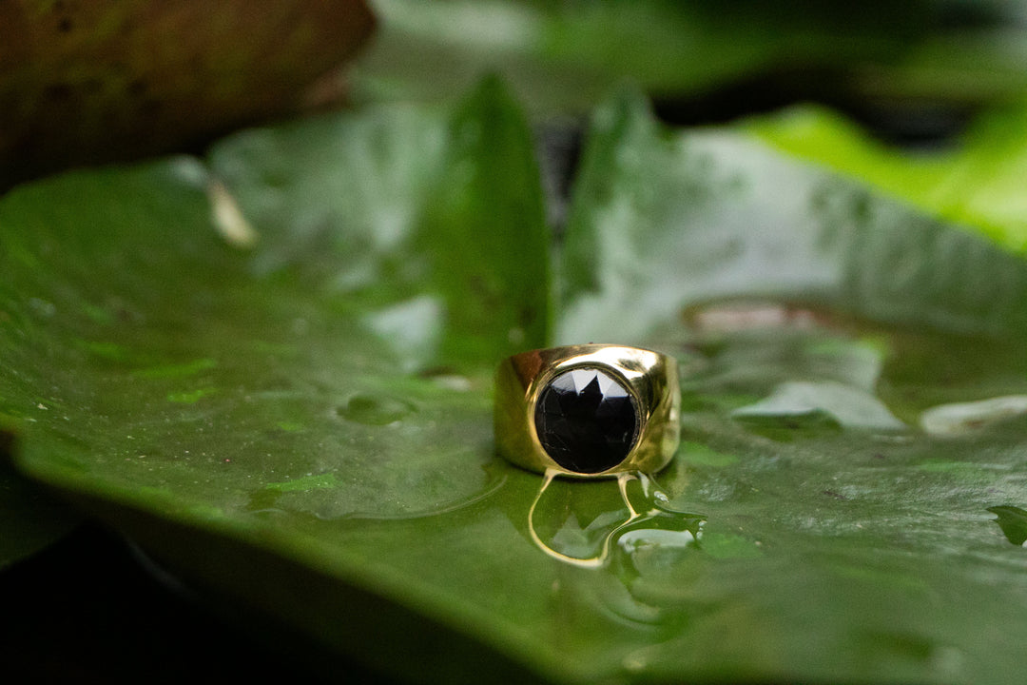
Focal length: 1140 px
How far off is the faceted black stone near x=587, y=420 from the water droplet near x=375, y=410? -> about 2.9 centimeters
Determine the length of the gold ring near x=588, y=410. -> about 2.2 centimeters
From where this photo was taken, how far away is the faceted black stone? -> about 13.6 centimeters
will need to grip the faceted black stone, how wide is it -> about 1.2 centimeters
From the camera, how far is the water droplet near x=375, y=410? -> about 14.7 centimeters
